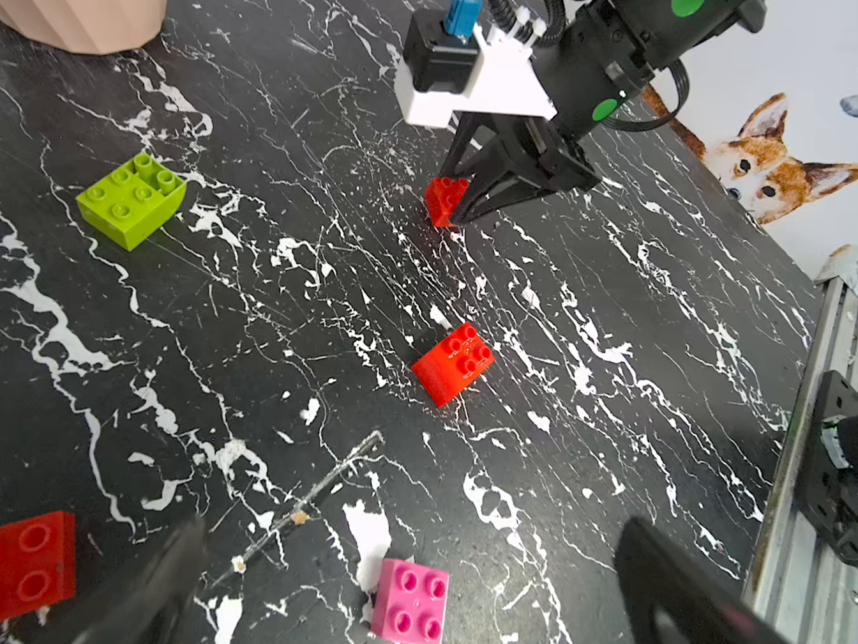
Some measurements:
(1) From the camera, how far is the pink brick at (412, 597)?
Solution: 21.4 centimetres from the camera.
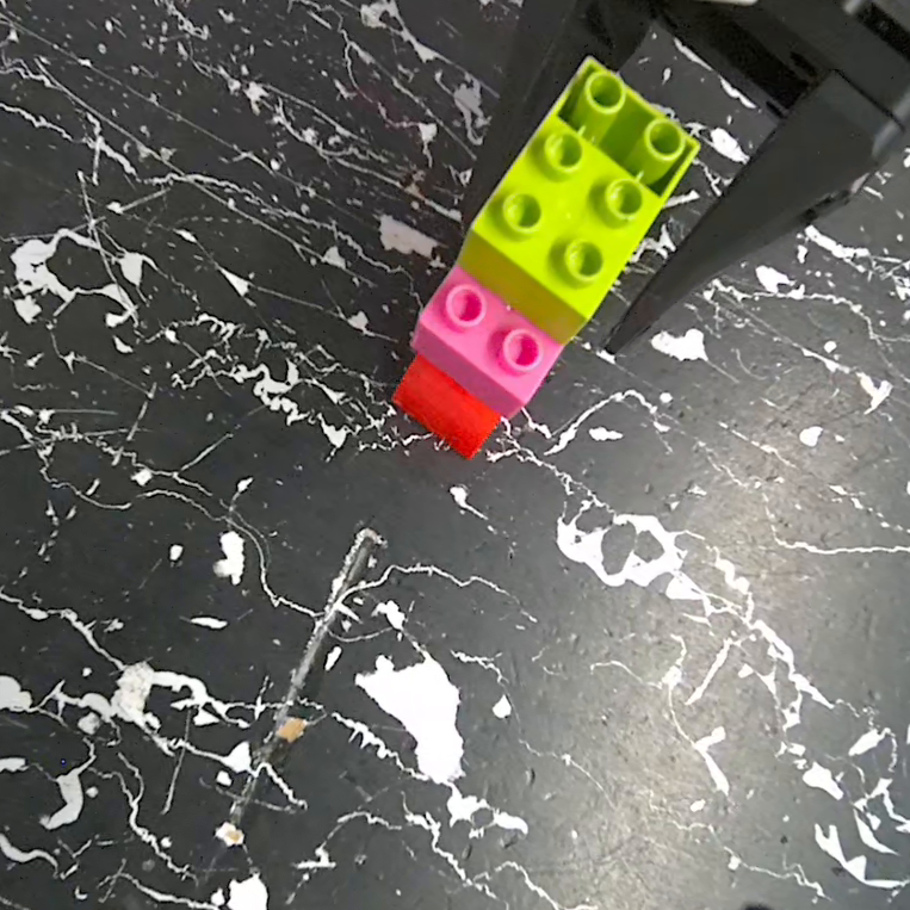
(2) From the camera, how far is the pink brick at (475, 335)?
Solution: 18.9 centimetres from the camera.
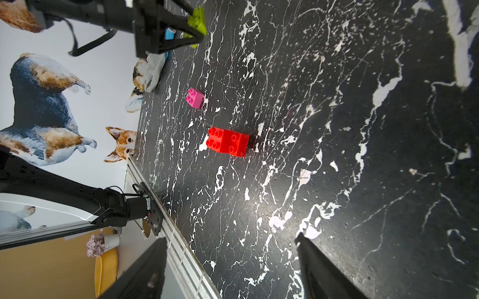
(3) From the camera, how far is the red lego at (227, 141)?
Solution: 24.3 centimetres from the camera.
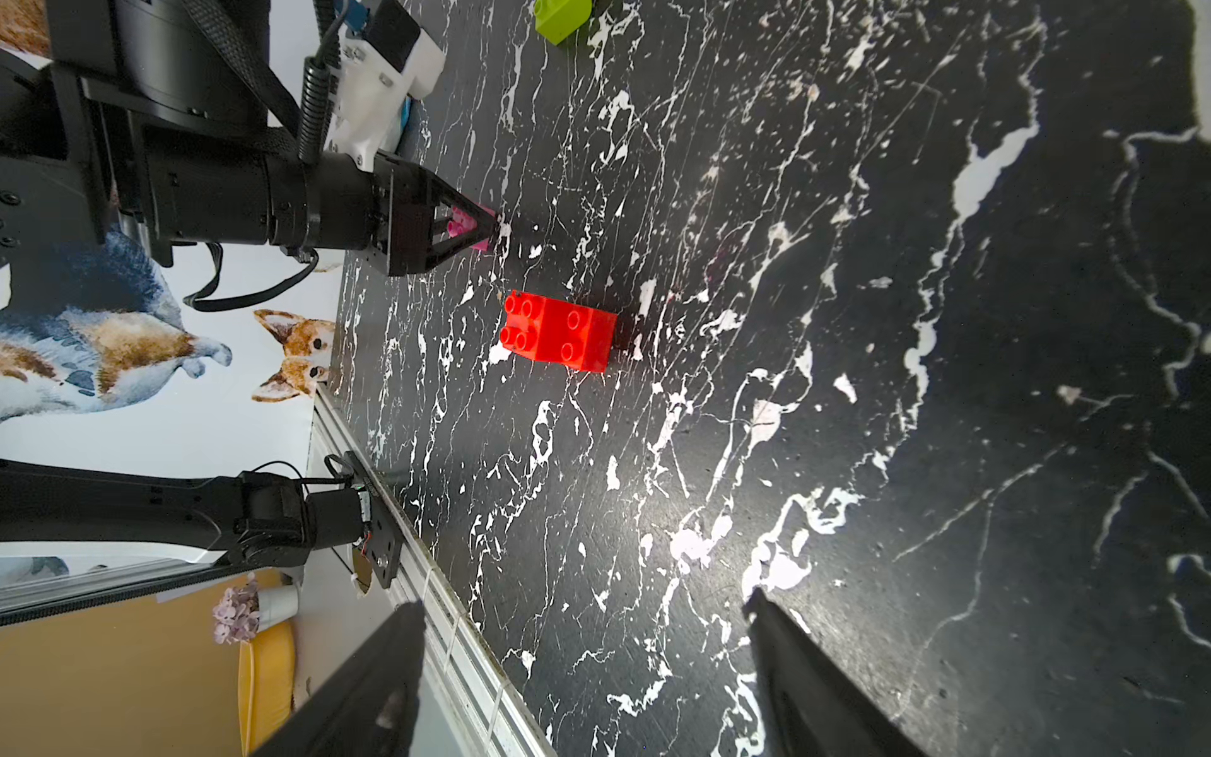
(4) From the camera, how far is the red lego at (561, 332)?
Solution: 22.9 centimetres from the camera.
